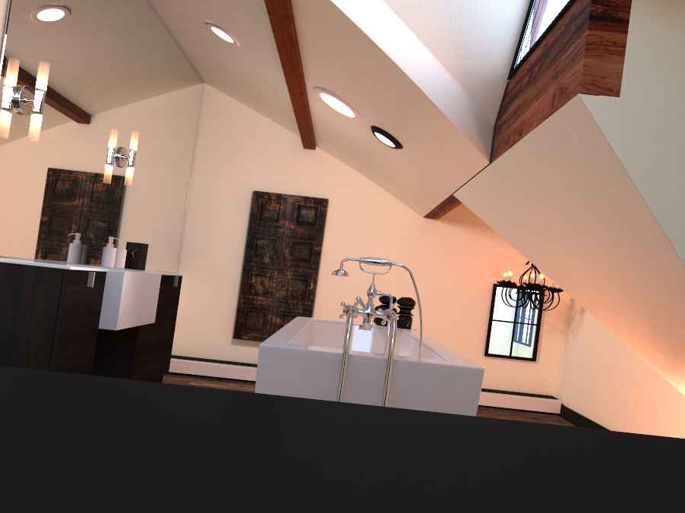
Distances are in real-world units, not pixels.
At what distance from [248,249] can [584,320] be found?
2.83 meters

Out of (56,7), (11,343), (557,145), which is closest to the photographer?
(557,145)

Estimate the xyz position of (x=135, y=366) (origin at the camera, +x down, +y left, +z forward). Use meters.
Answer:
(0.60, 1.12, 3.65)

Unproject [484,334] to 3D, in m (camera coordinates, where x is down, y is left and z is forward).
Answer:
(0.68, -1.24, 5.81)

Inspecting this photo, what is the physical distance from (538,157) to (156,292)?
2075 millimetres

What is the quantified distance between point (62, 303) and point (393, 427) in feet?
7.49

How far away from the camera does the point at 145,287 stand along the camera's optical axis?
3.36 metres

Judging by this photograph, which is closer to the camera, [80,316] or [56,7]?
[80,316]

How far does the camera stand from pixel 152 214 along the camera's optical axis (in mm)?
4851

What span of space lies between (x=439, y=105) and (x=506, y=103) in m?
0.32

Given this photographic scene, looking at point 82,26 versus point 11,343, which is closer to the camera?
point 11,343

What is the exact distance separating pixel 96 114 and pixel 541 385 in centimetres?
418

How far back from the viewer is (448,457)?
516 mm

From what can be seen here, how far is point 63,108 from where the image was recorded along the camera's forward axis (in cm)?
322

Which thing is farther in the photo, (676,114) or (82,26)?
(82,26)

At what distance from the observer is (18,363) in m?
2.59

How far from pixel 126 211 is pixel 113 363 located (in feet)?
3.61

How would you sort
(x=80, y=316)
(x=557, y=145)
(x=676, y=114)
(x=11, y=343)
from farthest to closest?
(x=80, y=316) > (x=11, y=343) > (x=557, y=145) > (x=676, y=114)

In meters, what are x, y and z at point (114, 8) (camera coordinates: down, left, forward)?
(-1.34, 1.24, 3.71)

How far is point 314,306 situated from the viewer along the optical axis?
5.81 metres

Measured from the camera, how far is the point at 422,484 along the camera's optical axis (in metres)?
0.44

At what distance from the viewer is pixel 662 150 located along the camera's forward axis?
2.05m

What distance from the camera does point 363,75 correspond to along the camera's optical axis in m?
3.30
